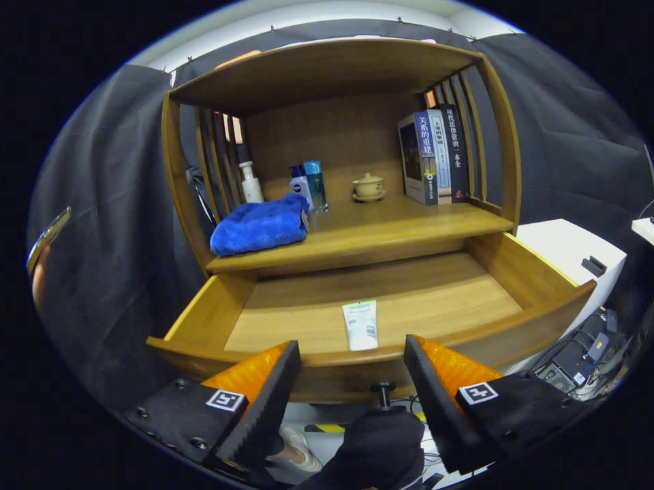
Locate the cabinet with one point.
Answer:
[345,68]

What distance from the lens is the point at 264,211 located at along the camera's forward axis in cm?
42.6

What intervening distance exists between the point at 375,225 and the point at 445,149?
0.26m

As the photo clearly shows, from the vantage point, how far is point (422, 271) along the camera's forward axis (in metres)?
0.41

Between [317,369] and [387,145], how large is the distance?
63.4 centimetres

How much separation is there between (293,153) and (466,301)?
0.61m

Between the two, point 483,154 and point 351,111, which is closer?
point 483,154

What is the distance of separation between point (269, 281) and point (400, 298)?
0.942ft

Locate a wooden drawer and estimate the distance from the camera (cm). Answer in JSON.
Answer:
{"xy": [214, 313], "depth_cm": 32.0}

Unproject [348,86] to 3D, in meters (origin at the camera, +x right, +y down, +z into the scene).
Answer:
(0.038, -0.466, 0.428)

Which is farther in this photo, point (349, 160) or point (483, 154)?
point (349, 160)

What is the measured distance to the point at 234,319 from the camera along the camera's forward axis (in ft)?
1.20

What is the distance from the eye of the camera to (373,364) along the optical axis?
149 millimetres

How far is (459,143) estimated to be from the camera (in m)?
0.38

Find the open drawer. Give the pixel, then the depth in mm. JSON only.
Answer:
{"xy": [385, 300], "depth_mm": 354}

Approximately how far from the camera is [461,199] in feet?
1.42

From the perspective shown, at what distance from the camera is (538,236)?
1.499 feet

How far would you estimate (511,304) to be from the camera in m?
0.26

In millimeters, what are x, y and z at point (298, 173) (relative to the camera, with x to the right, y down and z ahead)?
(-78, -211, 550)

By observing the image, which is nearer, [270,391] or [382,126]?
[270,391]

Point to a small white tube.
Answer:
(361, 324)
